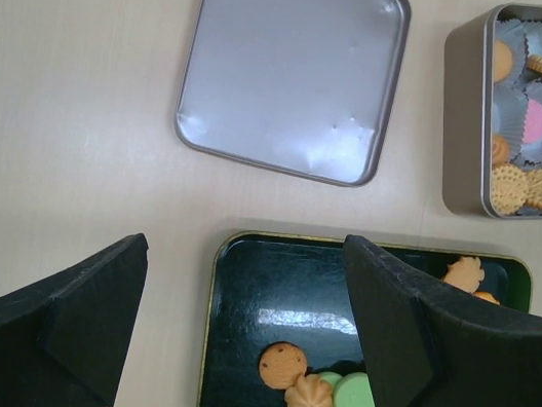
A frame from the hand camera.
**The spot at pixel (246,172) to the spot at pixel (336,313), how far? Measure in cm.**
Somewhere around 15.3 centimeters.

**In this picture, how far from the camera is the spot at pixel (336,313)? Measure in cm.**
Its depth is about 37.1 centimeters.

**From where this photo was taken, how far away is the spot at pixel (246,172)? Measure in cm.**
34.9 centimeters.

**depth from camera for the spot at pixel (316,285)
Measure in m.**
0.365 meters.

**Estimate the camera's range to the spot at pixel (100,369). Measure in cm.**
10.5 centimeters from the camera.

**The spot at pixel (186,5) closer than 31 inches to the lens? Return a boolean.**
true

